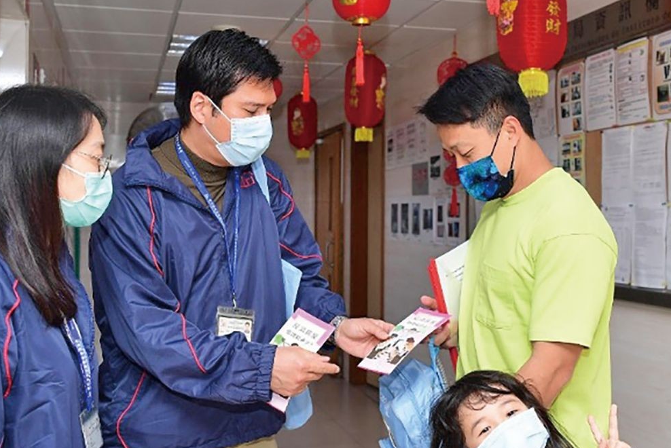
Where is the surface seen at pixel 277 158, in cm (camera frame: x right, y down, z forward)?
(-63, -71, 843)

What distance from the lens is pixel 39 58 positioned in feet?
13.1

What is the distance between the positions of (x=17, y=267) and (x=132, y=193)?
0.49m

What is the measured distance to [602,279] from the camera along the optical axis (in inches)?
57.9

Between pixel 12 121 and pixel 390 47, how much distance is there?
167 inches

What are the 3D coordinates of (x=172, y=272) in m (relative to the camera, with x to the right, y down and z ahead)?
(-0.35, 0.10, 1.67)

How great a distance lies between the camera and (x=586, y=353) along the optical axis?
1569 millimetres

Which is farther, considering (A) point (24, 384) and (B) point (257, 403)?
(B) point (257, 403)

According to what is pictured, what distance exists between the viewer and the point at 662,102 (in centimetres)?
291

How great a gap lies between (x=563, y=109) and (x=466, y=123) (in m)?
2.07

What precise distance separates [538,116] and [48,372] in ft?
10.1

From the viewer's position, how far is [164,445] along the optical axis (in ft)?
5.43

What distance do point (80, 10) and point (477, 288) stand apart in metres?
3.53

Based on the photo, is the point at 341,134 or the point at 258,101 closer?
the point at 258,101

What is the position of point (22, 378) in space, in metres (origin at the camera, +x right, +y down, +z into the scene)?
(-0.46, 0.23, 1.16)

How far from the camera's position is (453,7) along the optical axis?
13.9ft

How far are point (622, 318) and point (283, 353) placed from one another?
2.01 meters

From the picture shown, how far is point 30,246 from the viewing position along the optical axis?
1202 millimetres

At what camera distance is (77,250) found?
592cm

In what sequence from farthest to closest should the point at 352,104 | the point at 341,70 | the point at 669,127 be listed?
1. the point at 341,70
2. the point at 352,104
3. the point at 669,127

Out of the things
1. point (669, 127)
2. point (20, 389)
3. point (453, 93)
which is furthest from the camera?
point (669, 127)

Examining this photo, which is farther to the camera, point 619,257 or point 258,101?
point 619,257

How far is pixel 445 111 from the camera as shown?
1699mm
